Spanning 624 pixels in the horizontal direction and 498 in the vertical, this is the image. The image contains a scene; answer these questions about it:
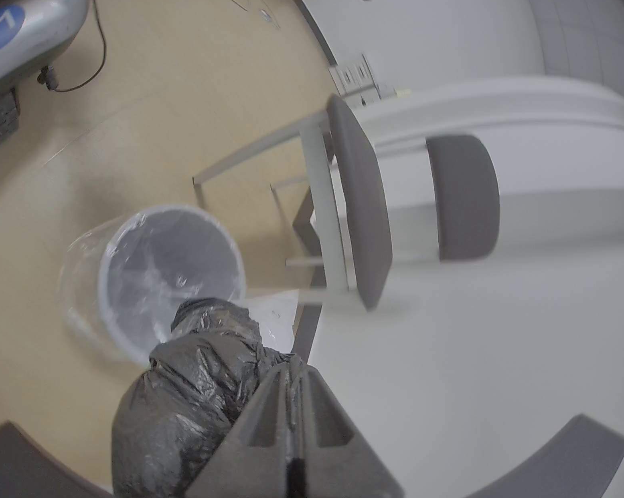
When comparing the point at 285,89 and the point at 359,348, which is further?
the point at 285,89

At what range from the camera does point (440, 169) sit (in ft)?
1.81

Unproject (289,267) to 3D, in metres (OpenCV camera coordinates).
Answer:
(-0.099, 0.081, 0.923)

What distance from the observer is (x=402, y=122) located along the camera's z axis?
119.2 centimetres

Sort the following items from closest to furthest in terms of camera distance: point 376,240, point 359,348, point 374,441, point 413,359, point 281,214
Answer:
point 376,240, point 374,441, point 413,359, point 359,348, point 281,214

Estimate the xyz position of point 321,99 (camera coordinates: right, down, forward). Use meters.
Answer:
(0.110, -1.368, 1.665)

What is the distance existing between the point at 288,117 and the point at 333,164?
0.97 metres

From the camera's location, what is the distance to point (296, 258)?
98.5cm

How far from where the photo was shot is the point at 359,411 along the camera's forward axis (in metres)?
0.57

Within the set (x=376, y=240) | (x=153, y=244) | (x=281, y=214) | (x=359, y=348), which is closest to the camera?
(x=153, y=244)

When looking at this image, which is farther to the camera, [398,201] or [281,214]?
[281,214]

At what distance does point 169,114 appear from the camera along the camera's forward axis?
0.45 meters

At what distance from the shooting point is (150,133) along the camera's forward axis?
400 mm

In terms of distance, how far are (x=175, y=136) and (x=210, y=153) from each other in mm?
129

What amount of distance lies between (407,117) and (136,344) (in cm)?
161.5

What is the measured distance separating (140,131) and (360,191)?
21.47 inches

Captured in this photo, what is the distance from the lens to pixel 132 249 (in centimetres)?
23.8

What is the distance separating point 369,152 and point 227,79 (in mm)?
671

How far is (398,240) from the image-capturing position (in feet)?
2.87

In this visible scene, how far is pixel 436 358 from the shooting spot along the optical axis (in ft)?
1.96

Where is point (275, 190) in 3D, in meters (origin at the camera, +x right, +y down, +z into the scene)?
(-0.156, -0.256, 0.883)

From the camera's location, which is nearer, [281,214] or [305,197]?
[281,214]

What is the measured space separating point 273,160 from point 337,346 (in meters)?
0.85
